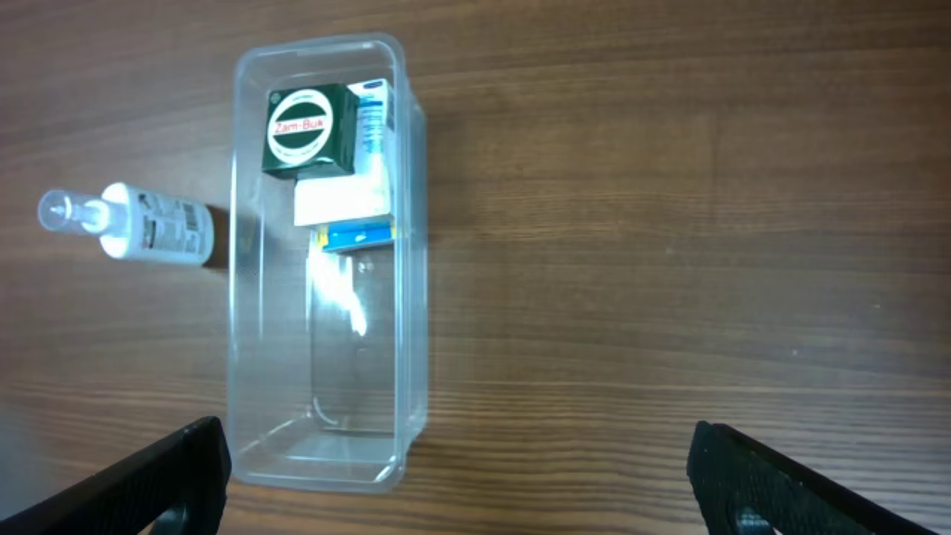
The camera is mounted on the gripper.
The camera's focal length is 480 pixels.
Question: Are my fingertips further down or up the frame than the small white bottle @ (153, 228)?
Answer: Down

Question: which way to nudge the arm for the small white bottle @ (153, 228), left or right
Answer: Left

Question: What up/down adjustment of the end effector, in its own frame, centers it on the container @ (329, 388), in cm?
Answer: Down: 20.9 cm

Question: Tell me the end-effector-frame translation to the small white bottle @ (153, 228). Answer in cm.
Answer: Left: 26.1 cm, down: 6.3 cm, forward: 29.5 cm

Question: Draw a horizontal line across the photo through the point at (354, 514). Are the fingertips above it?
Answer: Yes

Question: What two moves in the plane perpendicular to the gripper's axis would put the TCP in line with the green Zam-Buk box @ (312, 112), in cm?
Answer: Left: 11.5 cm, up: 2.9 cm

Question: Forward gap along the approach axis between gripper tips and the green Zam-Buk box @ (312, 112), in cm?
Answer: About 28.5 cm

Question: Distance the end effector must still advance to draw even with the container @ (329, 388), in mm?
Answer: About 275 mm

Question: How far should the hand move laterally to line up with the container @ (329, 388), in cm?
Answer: Left: 12.9 cm

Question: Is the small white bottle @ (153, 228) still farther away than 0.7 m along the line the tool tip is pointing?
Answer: No

